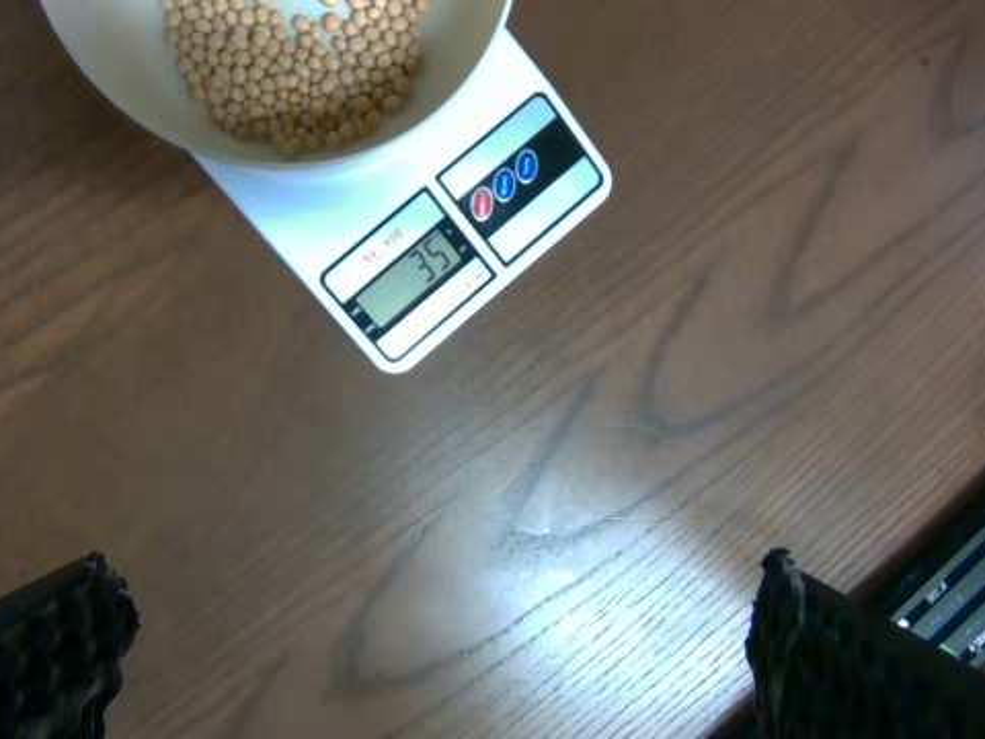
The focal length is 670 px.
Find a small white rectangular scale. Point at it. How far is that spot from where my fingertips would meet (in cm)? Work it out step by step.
Where the fingertips would meet: pixel (439, 605), depth ≈ 9.5 cm
Small white rectangular scale: pixel (407, 228), depth ≈ 31.7 cm
Ahead = object depth - fingertip depth = 31.7 - 9.5 = 22.2 cm
Right of the fingertips ≈ -1.8 cm
Down from the fingertips ≈ -10.0 cm
Straight-line distance = √(ahead² + right² + down²) = √(22.2² + (-1.8)² + (-10.0)²) = 24.4 cm
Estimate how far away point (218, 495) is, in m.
0.330
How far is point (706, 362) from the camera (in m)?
0.356
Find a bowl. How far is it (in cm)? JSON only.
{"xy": [128, 68], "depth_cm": 25.0}
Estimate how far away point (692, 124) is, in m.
0.350
